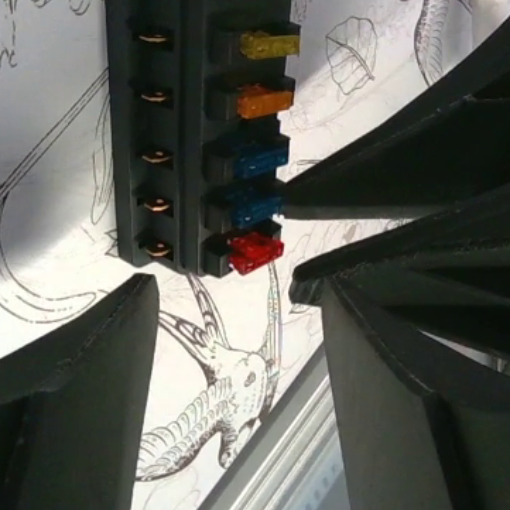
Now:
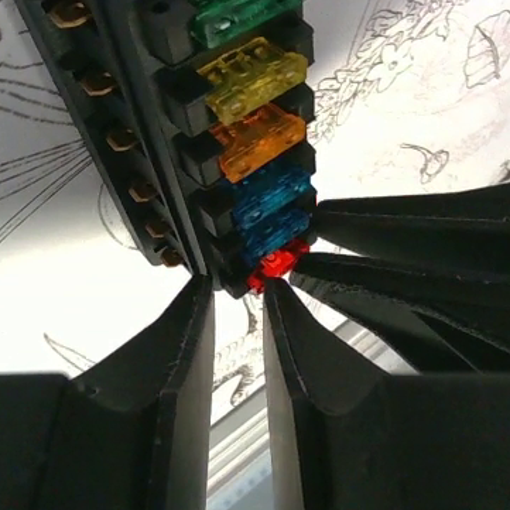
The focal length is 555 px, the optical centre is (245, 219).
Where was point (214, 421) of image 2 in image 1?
[209, 490]
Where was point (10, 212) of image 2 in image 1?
out of view
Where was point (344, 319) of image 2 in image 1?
[314, 350]
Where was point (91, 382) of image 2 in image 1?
on the gripper
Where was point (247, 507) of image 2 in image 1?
out of view
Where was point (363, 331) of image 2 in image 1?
hidden
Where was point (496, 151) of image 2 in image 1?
hidden
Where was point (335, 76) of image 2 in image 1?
hidden
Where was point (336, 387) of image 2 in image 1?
on the gripper
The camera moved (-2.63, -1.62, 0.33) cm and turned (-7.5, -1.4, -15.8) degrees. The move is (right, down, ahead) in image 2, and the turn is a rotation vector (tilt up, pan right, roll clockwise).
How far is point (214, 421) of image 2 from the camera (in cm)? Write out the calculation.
Match in image 1: (209, 490)
Lens distortion: small
Without the rotation = (209, 490) rotated by (7.5, 1.4, 15.8) degrees = (165, 388)
Shift in x = 165 - 214 = -49 px
Pixels from centre = 165 - 245 = -80 px
Depth = (focal length * move right - pixels from centre * move ahead) / shift = (555 * (-2.63) - (-80) * 0.33) / (-49) = (-1459.65 - (-26.4)) / (-49) = -1433.25 / (-49) = 29.2 cm
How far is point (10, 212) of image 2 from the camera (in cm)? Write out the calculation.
Match in image 1: out of view, so can't triangulate
Depth by eye: about 12.6 cm
